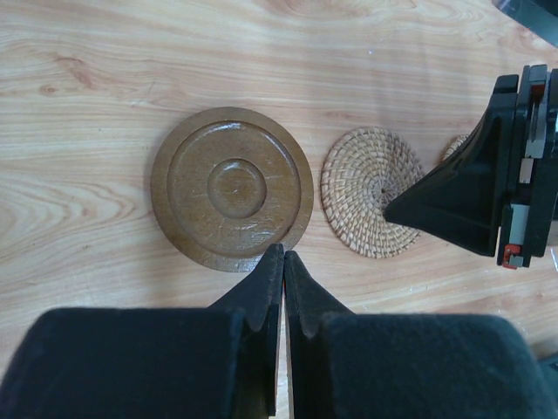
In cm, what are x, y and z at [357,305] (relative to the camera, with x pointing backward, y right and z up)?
(-26.2, 5.6, -7.1)

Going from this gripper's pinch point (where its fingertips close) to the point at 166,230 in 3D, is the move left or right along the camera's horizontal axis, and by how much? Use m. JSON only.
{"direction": "left", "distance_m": 0.070}

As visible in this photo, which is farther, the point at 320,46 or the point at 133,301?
the point at 320,46

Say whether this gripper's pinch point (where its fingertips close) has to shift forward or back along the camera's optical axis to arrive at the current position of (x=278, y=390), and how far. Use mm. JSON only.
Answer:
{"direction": "back", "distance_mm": 44}

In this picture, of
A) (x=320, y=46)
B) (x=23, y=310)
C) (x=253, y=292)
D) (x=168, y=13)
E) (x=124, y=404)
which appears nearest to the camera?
(x=124, y=404)

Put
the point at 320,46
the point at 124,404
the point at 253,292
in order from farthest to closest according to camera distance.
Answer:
the point at 320,46 > the point at 253,292 > the point at 124,404

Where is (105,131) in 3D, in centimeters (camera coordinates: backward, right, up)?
(-20.5, -10.9, 4.9)

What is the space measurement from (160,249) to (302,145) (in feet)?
0.41

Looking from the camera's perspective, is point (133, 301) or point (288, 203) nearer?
point (133, 301)

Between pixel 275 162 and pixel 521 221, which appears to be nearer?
pixel 521 221

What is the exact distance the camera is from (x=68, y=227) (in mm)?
193

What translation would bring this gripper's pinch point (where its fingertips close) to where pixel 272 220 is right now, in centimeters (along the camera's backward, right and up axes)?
(-8.4, -0.7, 1.3)

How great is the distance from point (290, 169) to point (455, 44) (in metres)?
0.23

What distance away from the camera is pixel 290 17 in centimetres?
26.4

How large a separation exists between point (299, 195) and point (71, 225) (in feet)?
0.47

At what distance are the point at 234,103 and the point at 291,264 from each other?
159 mm

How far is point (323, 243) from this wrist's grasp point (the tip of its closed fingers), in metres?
0.11

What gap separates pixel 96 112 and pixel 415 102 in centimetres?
25.7

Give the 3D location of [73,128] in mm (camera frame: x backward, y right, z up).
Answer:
(-198, -124, 49)

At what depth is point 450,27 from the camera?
334 millimetres

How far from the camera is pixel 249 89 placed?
0.803 feet

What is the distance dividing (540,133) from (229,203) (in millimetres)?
172

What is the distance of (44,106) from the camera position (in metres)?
0.19

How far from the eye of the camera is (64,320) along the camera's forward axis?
0.03m

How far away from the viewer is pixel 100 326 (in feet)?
0.11

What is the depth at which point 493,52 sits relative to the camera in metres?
0.36
